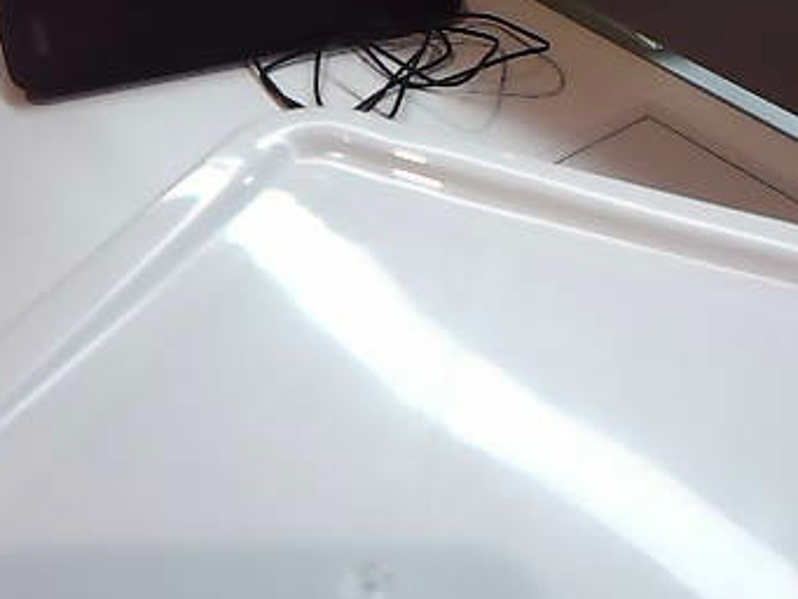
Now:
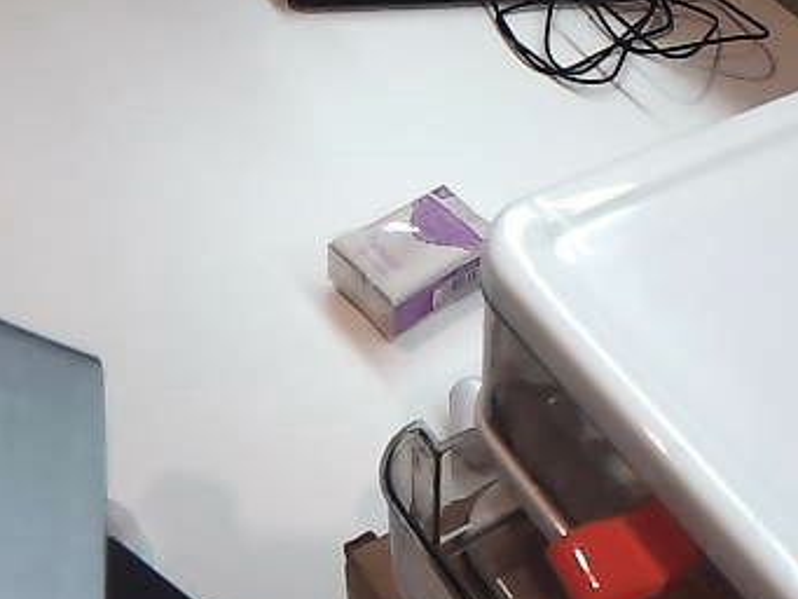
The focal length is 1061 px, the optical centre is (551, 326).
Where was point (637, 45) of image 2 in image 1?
[414, 80]
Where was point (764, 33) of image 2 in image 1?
[545, 46]
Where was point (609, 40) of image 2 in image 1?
[385, 80]
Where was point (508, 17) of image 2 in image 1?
[273, 74]
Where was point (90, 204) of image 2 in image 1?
out of view
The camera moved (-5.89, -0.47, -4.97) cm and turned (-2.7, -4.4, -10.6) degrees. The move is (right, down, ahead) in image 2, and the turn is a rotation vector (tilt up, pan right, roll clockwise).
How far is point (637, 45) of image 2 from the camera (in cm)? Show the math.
In image 1: (414, 80)
Lens distortion: small
Corrected for the turn = (414, 80) rotated by (2.7, 4.4, 10.6) degrees = (547, 15)
Parallax in x = 547 − 637 = -90 px
Pixels from centre = 547 − 551 = -4 px
Depth = (focal length × move right − pixels from centre × move ahead) / parallax = (1061 × (-5.89) − (-4) × (-4.97)) / (-90) = (-6249.29 − 19.88) / (-90) = -6269.17 / (-90) = 69.7 cm
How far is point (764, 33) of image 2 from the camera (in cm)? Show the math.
In image 1: (545, 46)
Lens distortion: small
Corrected for the turn = (545, 46) rotated by (2.7, 4.4, 10.6) degrees = (684, 2)
Parallax in x = 684 − 764 = -80 px
Pixels from centre = 684 − 551 = 133 px
Depth = (focal length × move right − pixels from centre × move ahead) / parallax = (1061 × (-5.89) − 133 × (-4.97)) / (-80) = (-6249.29 − (-661.01)) / (-80) = -5588.28 / (-80) = 69.9 cm
